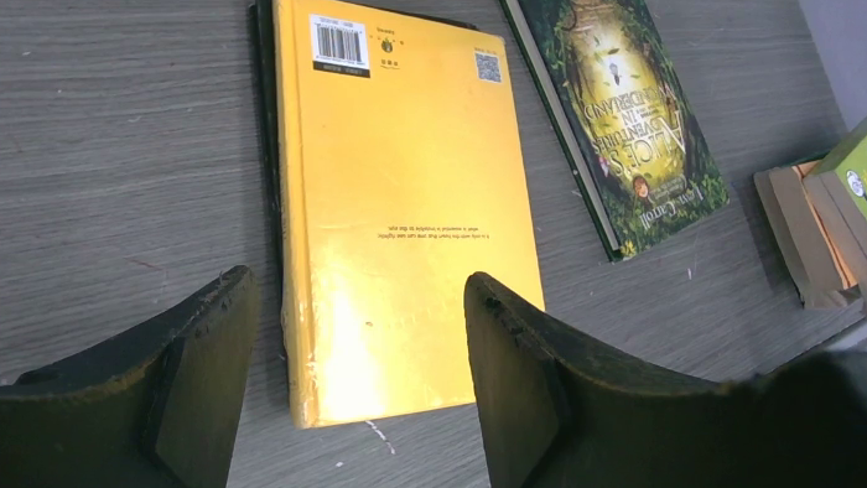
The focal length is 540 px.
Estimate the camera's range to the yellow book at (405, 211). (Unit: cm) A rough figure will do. The depth is 27 cm.
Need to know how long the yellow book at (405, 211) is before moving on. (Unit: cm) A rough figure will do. 21 cm, roughly.
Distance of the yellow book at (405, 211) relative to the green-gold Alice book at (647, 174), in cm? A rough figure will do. Straight line: 23 cm.
